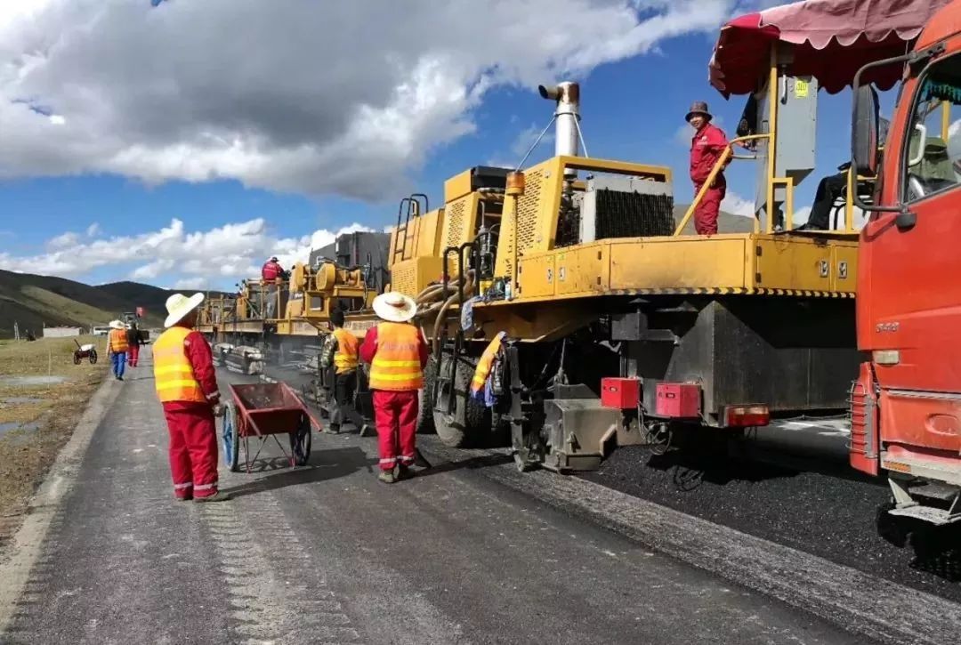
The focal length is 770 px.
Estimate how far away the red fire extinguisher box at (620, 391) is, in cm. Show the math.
Endpoints: (600, 393), (640, 393)
Real size ≈ 29.0 cm
Size in the image = 640 − 600 = 40 px
Distance = focal length × real size ÷ size in the image = 770 × 29.0 ÷ 40 = 558.2 cm
